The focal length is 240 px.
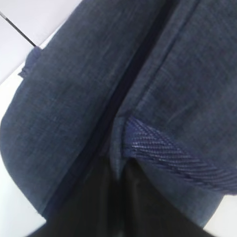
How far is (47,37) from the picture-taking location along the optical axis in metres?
0.41

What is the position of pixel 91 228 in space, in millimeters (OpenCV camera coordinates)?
(-7, 29, 65)

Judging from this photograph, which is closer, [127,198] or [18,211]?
[127,198]

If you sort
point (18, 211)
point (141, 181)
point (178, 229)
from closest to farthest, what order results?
point (178, 229)
point (141, 181)
point (18, 211)

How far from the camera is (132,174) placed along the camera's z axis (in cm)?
9.7

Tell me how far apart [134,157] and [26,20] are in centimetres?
35.0

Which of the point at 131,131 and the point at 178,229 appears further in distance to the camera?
the point at 131,131

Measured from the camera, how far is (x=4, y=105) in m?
0.39

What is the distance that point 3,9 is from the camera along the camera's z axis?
342 mm

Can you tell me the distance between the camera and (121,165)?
10.4 cm

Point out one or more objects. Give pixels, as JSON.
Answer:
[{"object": "handle strap", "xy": [186, 165]}]

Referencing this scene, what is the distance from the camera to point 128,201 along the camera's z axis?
84mm

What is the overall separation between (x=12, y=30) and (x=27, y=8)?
0.04 meters

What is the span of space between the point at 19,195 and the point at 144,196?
28.6 centimetres

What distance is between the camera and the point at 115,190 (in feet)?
0.32

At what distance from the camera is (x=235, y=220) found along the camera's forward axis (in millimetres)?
234

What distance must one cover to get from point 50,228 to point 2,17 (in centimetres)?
37.3

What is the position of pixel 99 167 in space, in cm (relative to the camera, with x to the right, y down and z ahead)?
(-0.8, 2.1, 10.5)
